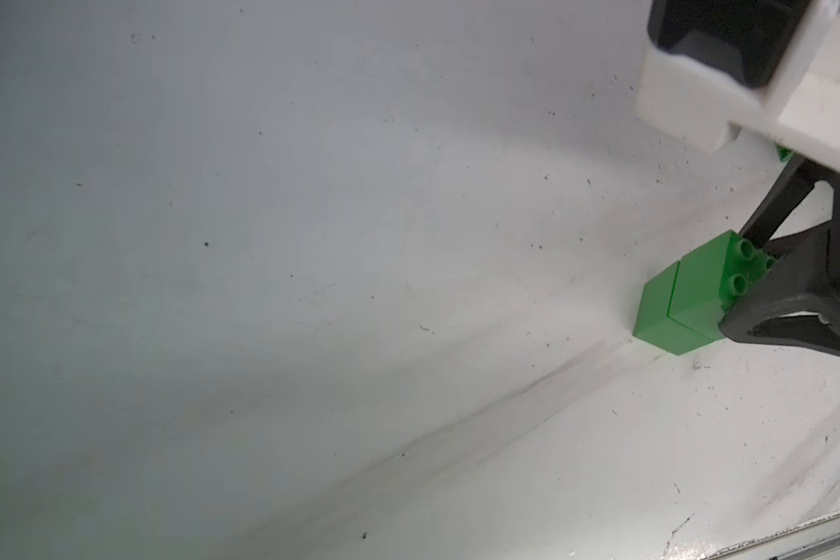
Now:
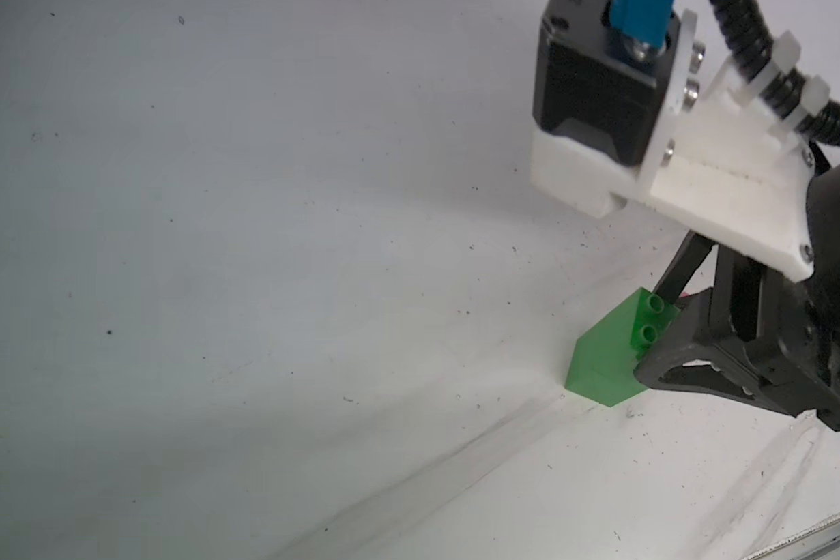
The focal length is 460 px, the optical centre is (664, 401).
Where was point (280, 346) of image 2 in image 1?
[361, 270]
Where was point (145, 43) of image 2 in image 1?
out of view
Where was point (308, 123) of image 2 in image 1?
[388, 35]
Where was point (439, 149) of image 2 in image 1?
[517, 69]
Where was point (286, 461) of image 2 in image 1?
[366, 385]
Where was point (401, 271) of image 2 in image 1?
[476, 200]
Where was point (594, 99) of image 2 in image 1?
moved
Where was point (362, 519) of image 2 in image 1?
[435, 448]
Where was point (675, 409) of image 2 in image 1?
[743, 364]
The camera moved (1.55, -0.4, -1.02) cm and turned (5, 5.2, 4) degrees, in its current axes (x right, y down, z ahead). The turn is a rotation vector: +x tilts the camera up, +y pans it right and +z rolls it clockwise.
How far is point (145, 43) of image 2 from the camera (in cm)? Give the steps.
Same point in image 1: out of view, so can't triangulate
Depth ≈ 19.1 cm
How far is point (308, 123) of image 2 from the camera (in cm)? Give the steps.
Same point in image 1: (388, 35)
Lens distortion: small, but non-square pixels can throw off triangulation
Depth ≈ 21.9 cm
